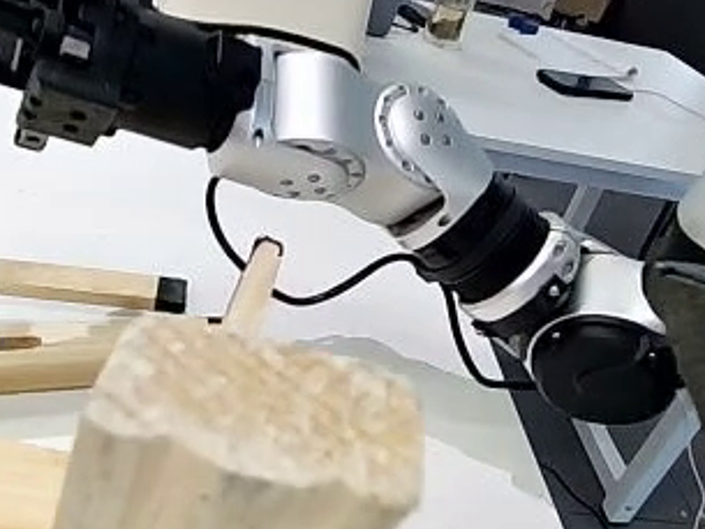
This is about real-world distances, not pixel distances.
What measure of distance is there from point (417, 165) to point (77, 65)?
147 millimetres

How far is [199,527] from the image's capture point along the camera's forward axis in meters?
0.094

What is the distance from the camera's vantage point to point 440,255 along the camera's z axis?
0.363 metres

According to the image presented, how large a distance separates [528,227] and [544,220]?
0.017m

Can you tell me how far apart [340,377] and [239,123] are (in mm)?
209

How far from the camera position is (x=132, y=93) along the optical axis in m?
0.269

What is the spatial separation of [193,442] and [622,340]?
307 mm

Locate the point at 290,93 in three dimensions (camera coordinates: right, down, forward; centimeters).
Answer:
(-2.6, -7.2, 29.6)

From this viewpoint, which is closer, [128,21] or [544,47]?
[128,21]

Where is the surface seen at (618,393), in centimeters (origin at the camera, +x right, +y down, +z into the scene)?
(13.9, 6.8, 36.1)

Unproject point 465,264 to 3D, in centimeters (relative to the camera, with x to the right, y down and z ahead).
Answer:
(5.9, 0.0, 36.3)

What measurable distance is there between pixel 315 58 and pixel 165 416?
24.1 cm

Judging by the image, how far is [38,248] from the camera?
1.573ft

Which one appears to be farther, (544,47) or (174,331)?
(544,47)

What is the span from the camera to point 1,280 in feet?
1.372

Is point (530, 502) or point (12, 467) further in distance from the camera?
point (530, 502)

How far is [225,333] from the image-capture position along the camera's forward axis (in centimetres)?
11.2

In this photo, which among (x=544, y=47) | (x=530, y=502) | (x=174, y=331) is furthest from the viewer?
(x=544, y=47)

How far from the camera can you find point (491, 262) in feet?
1.188

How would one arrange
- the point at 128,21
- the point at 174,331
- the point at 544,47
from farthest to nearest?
the point at 544,47 > the point at 128,21 > the point at 174,331

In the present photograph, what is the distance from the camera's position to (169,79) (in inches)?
10.86

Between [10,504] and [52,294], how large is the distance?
0.187 m

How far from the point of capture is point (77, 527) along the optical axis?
0.110 m
